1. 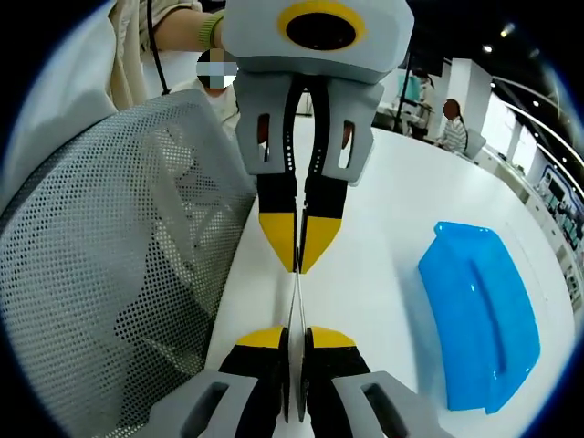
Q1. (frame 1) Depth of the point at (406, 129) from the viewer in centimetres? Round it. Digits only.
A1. 173

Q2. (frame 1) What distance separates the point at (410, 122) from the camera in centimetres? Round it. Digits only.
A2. 165

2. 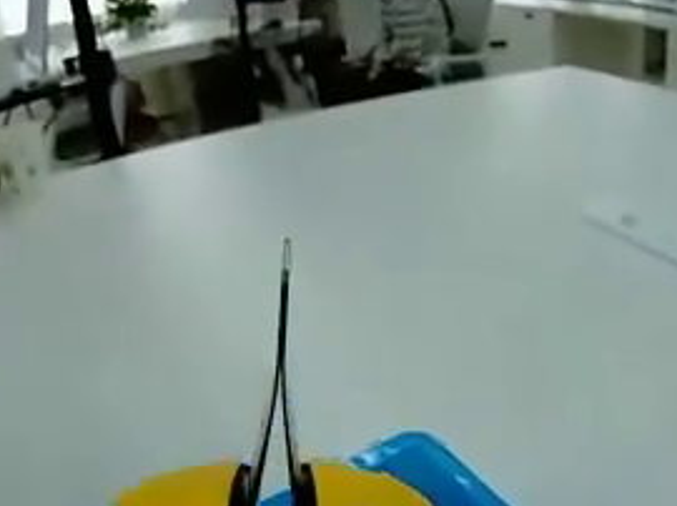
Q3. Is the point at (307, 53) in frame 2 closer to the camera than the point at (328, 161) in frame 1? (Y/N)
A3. N

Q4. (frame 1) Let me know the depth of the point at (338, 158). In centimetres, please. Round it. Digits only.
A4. 10

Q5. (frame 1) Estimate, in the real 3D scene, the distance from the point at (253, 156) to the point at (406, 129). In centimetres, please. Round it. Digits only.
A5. 242

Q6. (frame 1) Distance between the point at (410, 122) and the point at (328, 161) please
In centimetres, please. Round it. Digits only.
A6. 238

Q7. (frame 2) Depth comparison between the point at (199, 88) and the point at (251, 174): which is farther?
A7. point at (199, 88)

